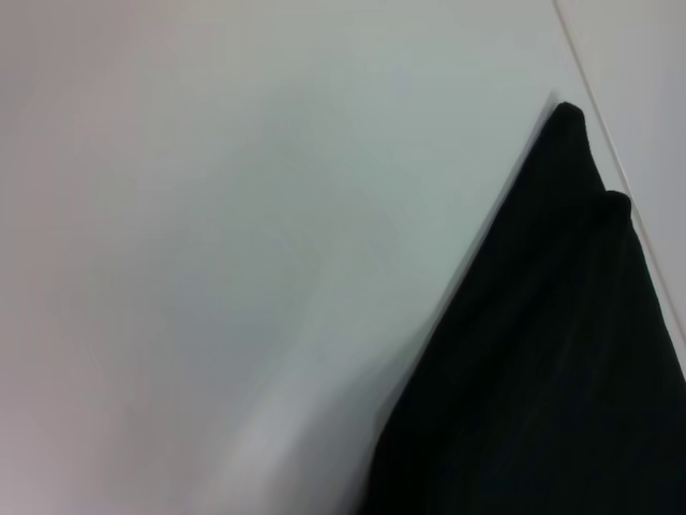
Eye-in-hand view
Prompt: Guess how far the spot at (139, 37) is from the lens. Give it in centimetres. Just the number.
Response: 14.6

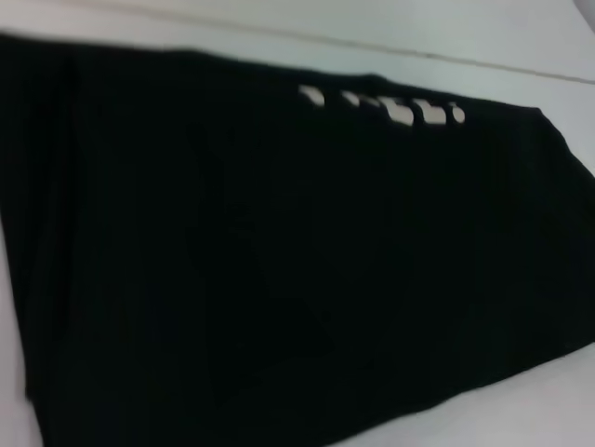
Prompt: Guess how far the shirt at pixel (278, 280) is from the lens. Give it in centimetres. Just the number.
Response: 29.5

